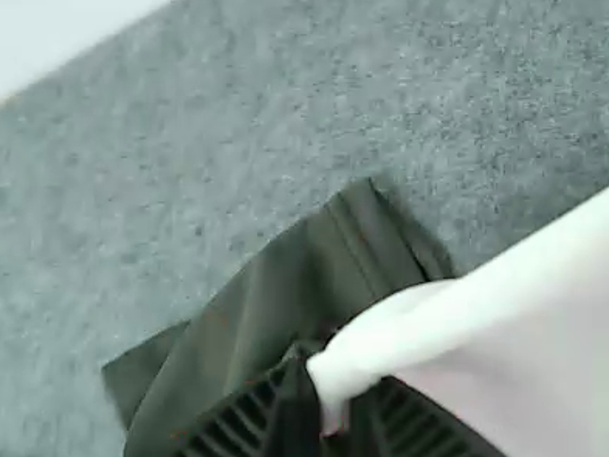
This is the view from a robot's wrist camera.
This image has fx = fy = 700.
Input: Distance from camera to pixel (104, 120): does it exceed 8 inches? Write 1 for yes and 0 for no.
Output: 1
Input: In the actual world, pixel (395, 419) is how far from pixel (17, 191), in inches? Leave out the unit.
Output: 12.0
Input: Judging by depth only, is pixel (267, 273) nearer to the viewer than pixel (17, 191)? Write 1 for yes and 0 for no.
Output: 1
Input: What's the depth to pixel (581, 44), in inches? Leave out the unit.
Output: 9.6
